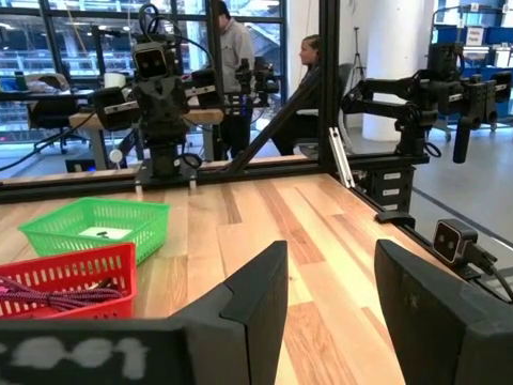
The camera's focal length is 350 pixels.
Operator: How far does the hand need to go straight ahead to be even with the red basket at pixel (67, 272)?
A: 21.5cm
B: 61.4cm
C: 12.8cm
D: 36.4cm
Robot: A
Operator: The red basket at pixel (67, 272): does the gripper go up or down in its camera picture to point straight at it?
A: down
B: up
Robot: A
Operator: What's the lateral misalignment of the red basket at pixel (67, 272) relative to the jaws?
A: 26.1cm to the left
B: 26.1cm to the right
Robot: A
